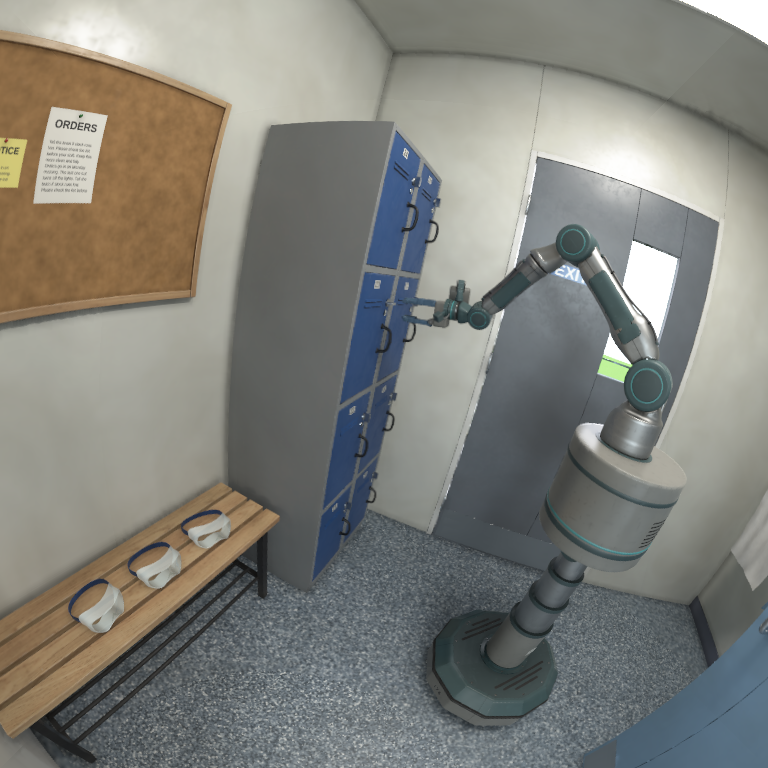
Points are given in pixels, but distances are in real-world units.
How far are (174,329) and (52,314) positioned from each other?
403 millimetres

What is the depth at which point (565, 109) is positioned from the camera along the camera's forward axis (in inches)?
46.82

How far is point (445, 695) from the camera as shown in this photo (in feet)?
3.037

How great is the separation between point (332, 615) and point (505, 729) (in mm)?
872

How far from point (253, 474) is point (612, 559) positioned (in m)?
1.238

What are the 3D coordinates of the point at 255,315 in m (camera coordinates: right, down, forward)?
(-0.427, -0.228, 1.139)

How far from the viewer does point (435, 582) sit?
1613mm

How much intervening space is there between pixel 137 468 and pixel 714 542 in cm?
278.1

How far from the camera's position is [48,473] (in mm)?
622

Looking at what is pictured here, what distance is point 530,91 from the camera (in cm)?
122.0

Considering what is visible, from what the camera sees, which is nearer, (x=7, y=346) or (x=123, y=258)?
(x=7, y=346)

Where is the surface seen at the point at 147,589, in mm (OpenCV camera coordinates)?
(-681, 592, 769)

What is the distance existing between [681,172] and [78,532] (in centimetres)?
267.4

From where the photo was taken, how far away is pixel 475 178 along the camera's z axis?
1444 mm

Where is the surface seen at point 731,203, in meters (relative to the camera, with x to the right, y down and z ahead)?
(1.630, -0.847, 0.980)

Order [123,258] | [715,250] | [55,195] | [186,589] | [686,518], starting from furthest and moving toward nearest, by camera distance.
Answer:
[686,518] > [715,250] > [186,589] > [123,258] > [55,195]

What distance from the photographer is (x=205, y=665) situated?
0.928 metres

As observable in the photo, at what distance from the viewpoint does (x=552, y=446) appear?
1.594 m

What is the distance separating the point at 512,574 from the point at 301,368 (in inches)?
62.49

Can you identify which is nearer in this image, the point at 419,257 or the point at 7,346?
the point at 7,346

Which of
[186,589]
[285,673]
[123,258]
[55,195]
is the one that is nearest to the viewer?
[55,195]

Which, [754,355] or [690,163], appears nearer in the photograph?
[690,163]

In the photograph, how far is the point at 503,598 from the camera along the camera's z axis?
61.03 inches
